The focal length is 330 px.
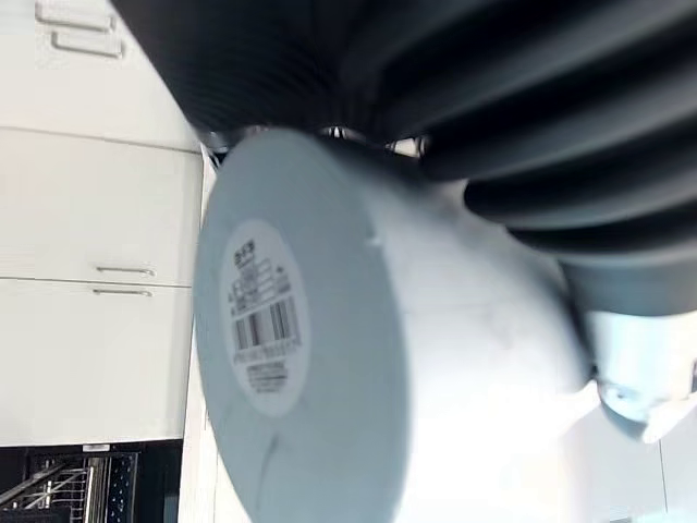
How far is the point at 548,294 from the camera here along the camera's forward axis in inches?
2.66

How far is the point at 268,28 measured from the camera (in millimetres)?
57

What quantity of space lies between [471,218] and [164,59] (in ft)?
0.219

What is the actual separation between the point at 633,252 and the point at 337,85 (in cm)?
5.8

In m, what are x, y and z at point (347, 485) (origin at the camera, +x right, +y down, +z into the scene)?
(-0.002, 0.039, 0.060)

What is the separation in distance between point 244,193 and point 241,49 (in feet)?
0.092

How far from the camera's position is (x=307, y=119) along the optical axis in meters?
0.073

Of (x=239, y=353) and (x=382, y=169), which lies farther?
(x=239, y=353)

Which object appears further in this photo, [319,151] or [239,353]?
[239,353]

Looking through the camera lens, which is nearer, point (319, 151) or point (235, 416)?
point (319, 151)

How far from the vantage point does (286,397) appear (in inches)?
2.79

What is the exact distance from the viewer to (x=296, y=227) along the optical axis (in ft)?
0.215

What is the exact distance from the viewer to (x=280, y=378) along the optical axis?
0.072 m

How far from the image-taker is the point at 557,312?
0.222 ft

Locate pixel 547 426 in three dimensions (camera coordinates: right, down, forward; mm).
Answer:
(38, 32, 66)

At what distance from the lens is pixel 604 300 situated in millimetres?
62

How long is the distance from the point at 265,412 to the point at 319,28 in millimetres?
78

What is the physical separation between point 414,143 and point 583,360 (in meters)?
0.059

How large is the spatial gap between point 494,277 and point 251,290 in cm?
5.4

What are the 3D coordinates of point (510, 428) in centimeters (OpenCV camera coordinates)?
(2.8, 2.9, 6.0)

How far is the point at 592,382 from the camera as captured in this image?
0.243 feet
